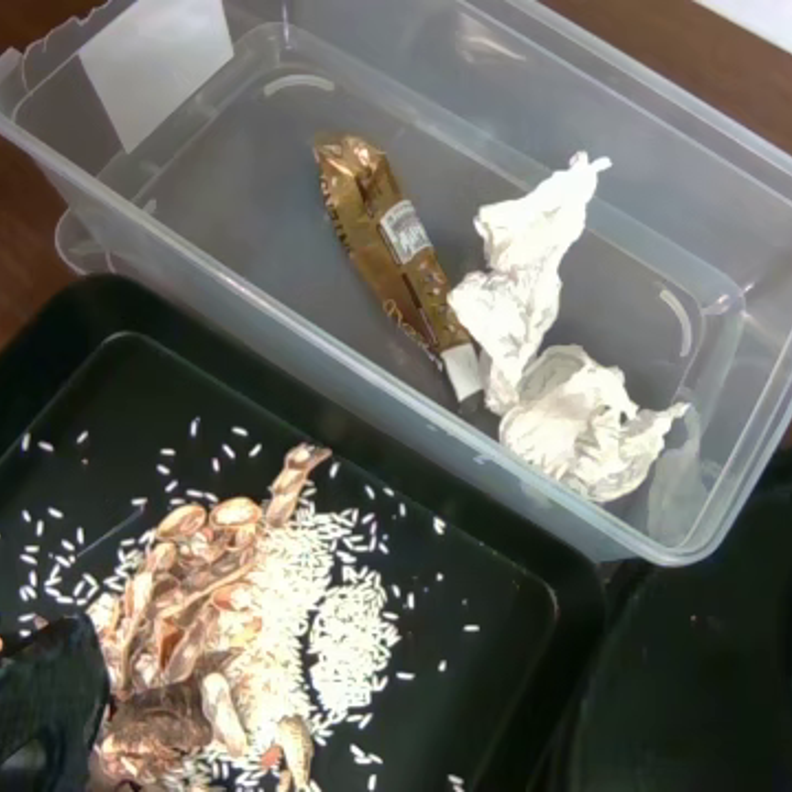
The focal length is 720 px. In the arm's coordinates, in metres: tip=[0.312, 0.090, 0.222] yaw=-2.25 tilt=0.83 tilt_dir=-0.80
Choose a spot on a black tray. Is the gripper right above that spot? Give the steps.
Black tray: at (115, 372)
Spot straight below the gripper: (380, 665)
Gap right in the picture ~ -0.129 m
Gap up in the picture ~ 0.127 m
Picture right, in the arm's axes = (cos(yaw), sin(yaw)) = (cos(-2.25), sin(-2.25)) = (-0.628, -0.778)
Picture up, in the arm's axes = (-sin(yaw), cos(yaw)) = (0.778, -0.628)
Move = gap right * picture right + gap up * picture up = -0.129 * (-0.628, -0.778) + 0.127 * (0.778, -0.628) = (0.180, 0.021) m
Target = tip + move = (0.312, 0.090) + (0.180, 0.021) = (0.492, 0.111) m
Length of the move = sqrt(0.180**2 + 0.021**2) = 0.181 m
Lined up (within 0.02 m)? 0.181 >= 0.02, so no
